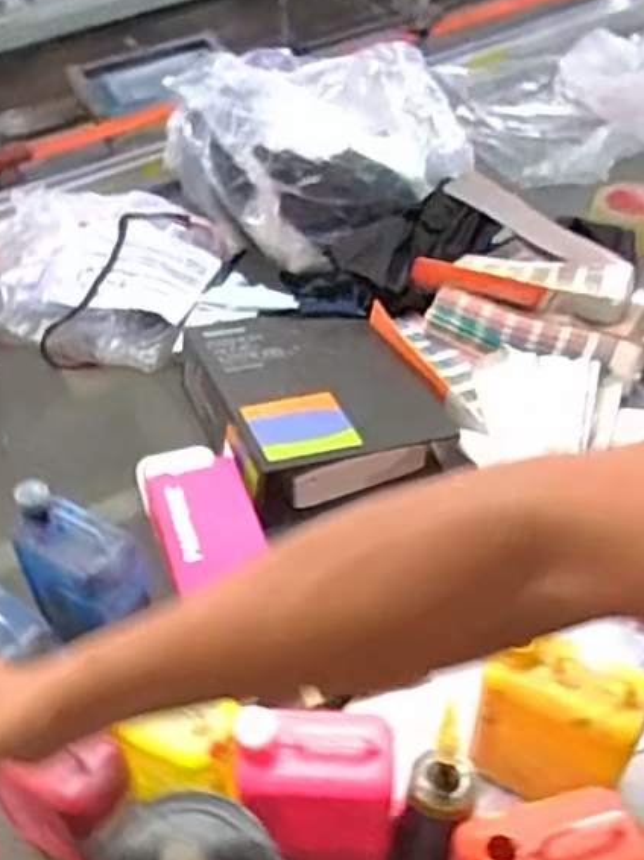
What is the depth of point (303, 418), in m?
0.943
